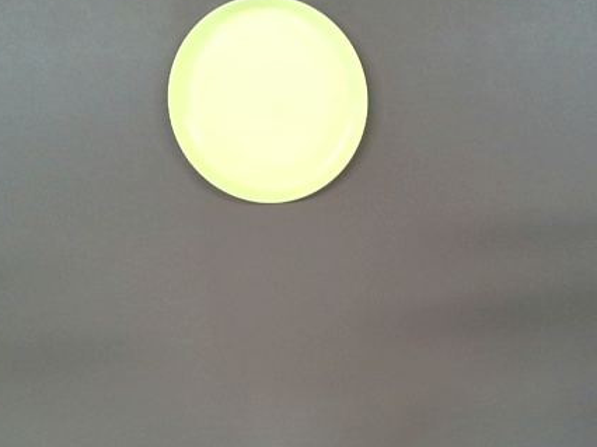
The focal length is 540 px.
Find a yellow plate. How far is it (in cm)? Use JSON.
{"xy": [268, 98], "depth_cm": 51.4}
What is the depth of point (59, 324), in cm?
57.9
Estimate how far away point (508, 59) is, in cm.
51.1
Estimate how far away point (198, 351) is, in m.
0.591
